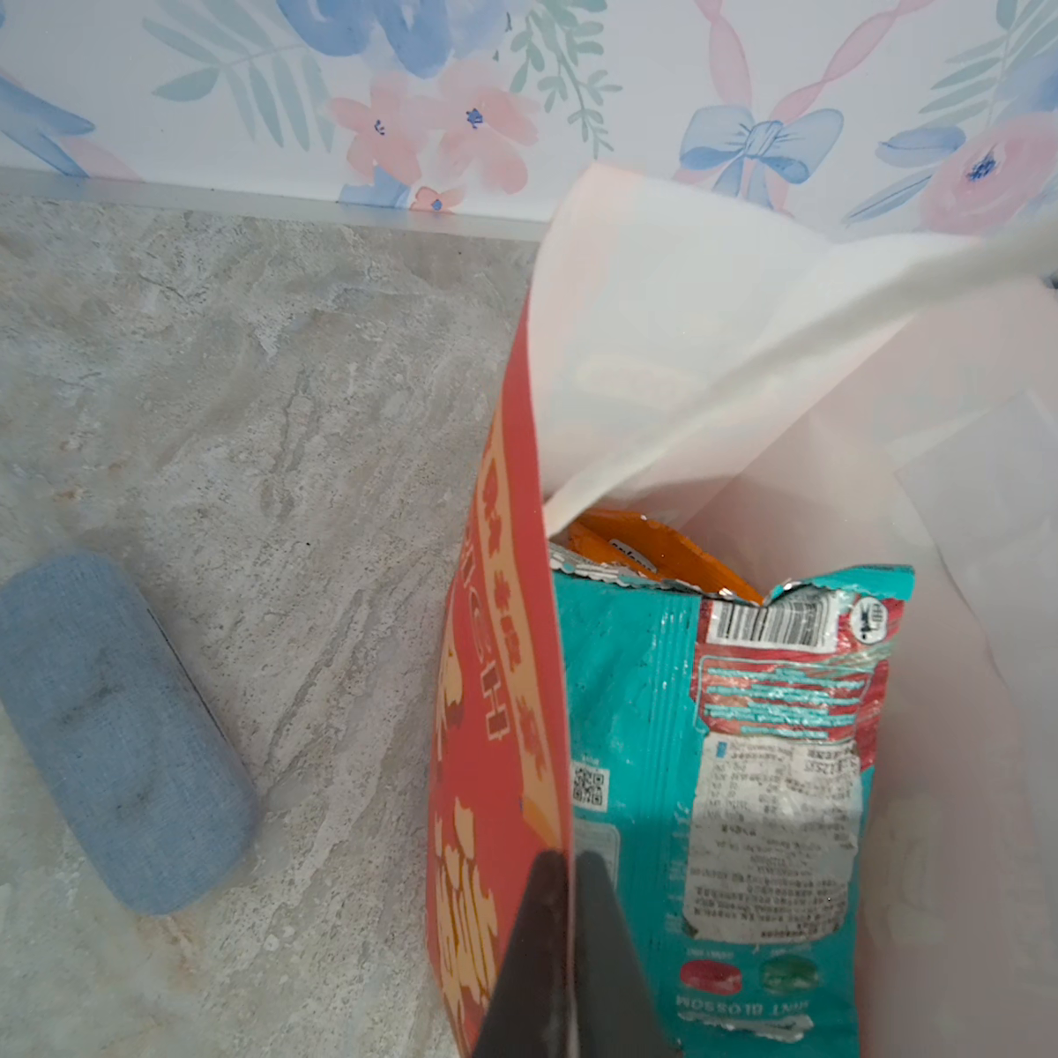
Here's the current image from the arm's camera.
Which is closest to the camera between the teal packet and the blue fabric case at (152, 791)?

I'd say the teal packet.

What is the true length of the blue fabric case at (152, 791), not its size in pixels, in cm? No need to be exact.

I'd say 16 cm.

